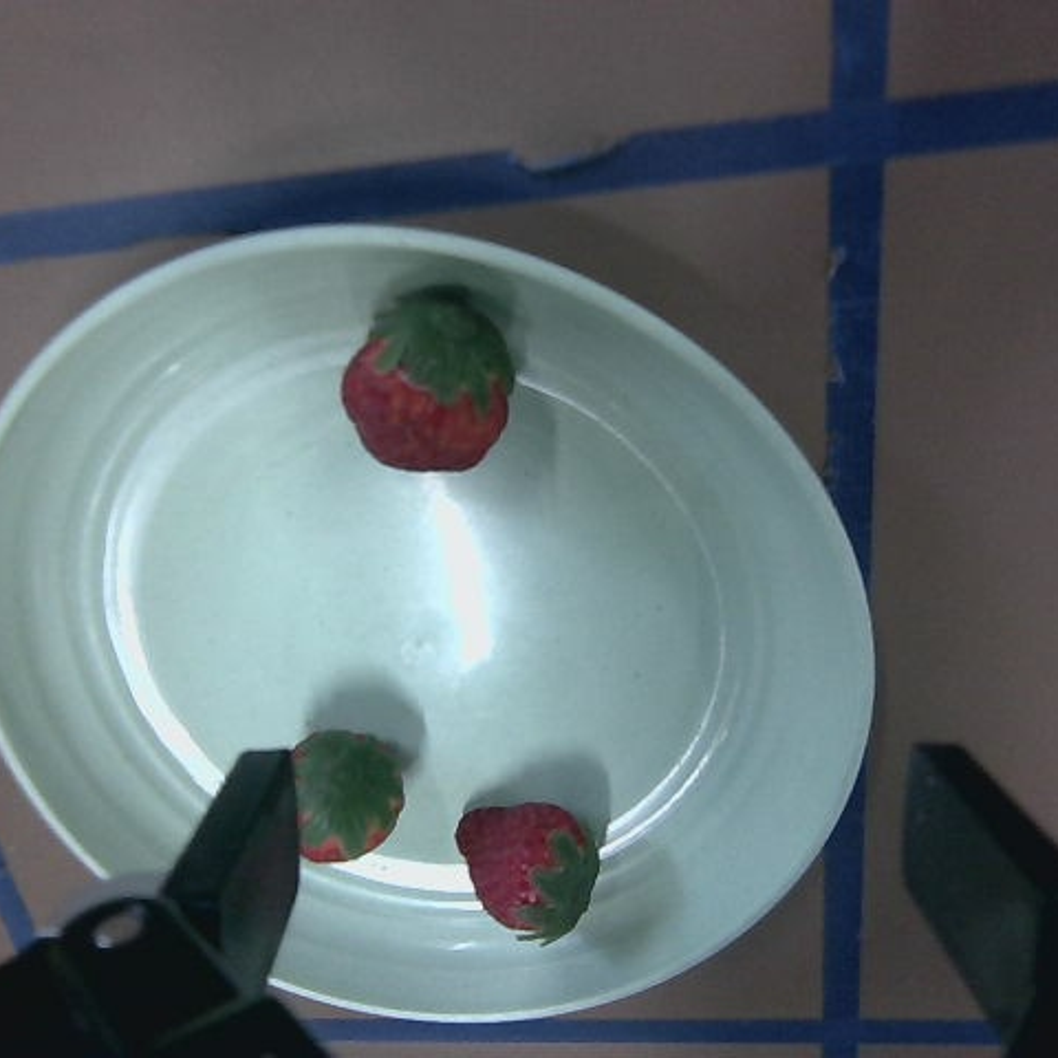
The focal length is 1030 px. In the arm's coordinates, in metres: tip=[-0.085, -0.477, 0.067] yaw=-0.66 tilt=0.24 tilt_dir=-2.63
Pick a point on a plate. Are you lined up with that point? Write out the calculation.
Plate: at (607, 622)
Spot straight below the gripper: (614, 568)
Error right in the picture ~ -0.002 m
Error up in the picture ~ -0.014 m
Picture right, in the arm's axes = (cos(yaw), sin(yaw)) = (cos(-0.66), sin(-0.66)) = (0.790, -0.613)
Picture up, in the arm's axes = (-sin(yaw), cos(yaw)) = (0.613, 0.790)
Move = error right * picture right + error up * picture up = -0.002 * (0.790, -0.613) + (-0.014) * (0.613, 0.790) = (-0.010, -0.010) m
Target = tip + move = (-0.085, -0.477) + (-0.010, -0.010) = (-0.095, -0.487) m
Distance to move = sqrt((-0.010)**2 + (-0.010)**2) = 0.014 m
Lined up (within 0.02 m)? 0.014 < 0.02, so yes
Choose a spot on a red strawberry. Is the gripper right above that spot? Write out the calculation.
Red strawberry: at (534, 860)
Spot straight below the gripper: (614, 568)
Error right in the picture ~ -0.018 m
Error up in the picture ~ -0.072 m
Picture right, in the arm's axes = (cos(yaw), sin(yaw)) = (cos(-0.66), sin(-0.66)) = (0.790, -0.613)
Picture up, in the arm's axes = (-sin(yaw), cos(yaw)) = (0.613, 0.790)
Move = error right * picture right + error up * picture up = -0.018 * (0.790, -0.613) + (-0.072) * (0.613, 0.790) = (-0.058, -0.046) m
Target = tip + move = (-0.085, -0.477) + (-0.058, -0.046) = (-0.143, -0.523) m
Distance to move = sqrt((-0.058)**2 + (-0.046)**2) = 0.074 m
Lined up (within 0.02 m)? 0.074 >= 0.02, so no
